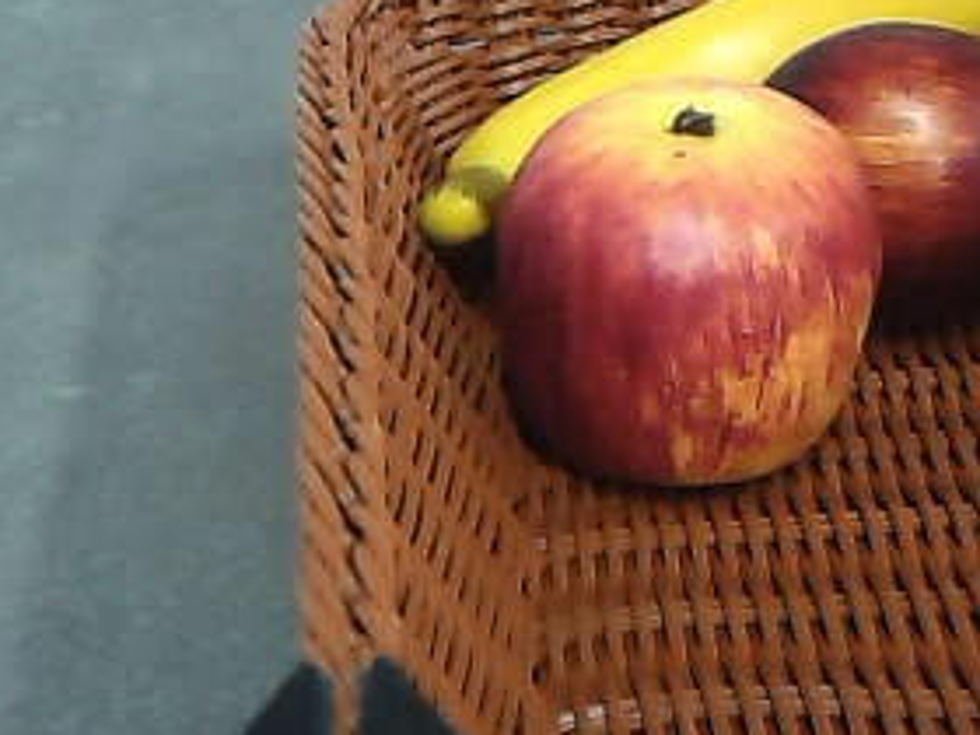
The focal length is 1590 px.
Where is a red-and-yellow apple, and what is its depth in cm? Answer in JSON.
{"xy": [684, 239], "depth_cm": 26.6}
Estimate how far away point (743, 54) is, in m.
0.350
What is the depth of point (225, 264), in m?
0.413
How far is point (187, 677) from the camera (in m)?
0.290
